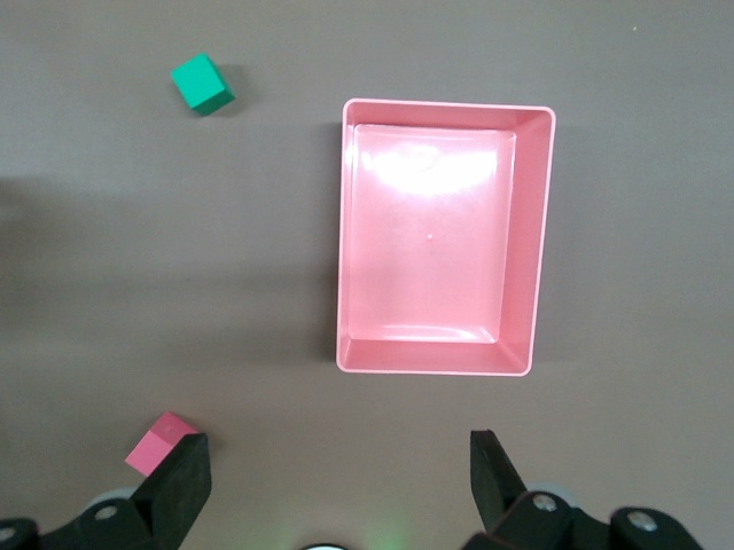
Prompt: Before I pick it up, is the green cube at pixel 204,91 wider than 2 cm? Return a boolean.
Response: true

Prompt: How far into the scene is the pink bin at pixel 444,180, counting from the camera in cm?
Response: Roughly 60.1 cm from the viewpoint.

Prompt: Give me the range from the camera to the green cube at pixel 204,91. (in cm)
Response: About 53.1 cm from the camera.

